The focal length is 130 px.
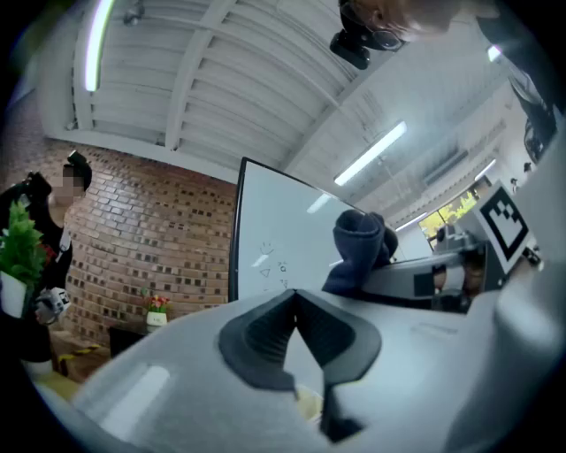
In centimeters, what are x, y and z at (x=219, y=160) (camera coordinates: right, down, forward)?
(-85.2, -83.0, 146.0)

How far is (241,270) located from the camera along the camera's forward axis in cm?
25.5

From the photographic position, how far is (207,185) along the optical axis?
3.638ft

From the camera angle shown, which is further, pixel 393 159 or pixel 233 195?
pixel 393 159

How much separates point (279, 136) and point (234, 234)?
148.1 cm

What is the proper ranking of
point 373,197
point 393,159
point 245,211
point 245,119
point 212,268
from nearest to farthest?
1. point 245,211
2. point 212,268
3. point 245,119
4. point 393,159
5. point 373,197

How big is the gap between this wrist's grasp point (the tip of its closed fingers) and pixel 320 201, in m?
0.48

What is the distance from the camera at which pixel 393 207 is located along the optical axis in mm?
2727

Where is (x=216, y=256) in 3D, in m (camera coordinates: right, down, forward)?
(-0.537, 0.217, 0.916)

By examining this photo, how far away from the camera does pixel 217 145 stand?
129.1cm

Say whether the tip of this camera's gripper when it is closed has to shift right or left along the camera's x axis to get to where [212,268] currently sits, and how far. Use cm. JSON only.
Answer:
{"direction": "left", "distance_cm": 54.8}

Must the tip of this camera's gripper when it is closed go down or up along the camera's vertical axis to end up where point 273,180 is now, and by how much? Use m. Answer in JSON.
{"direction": "up", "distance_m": 0.216}

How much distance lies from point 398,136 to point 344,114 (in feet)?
2.06

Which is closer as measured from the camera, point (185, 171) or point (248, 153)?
point (185, 171)

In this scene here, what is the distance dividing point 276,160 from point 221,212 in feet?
3.27

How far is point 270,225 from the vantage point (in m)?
0.35

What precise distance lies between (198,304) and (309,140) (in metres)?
1.71

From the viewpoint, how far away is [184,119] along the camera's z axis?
936mm

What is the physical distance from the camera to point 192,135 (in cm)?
111.6

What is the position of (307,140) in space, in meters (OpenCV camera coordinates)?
(0.201, -0.922, 1.266)

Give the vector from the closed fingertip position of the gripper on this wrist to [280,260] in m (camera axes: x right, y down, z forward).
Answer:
(-0.026, 0.027, 0.205)

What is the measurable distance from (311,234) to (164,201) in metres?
1.14

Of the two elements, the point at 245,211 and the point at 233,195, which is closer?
the point at 245,211

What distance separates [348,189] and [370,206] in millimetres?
899

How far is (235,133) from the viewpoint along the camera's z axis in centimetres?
122.1

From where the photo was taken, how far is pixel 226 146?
4.363ft

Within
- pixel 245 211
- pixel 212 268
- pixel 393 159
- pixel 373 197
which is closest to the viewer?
pixel 245 211
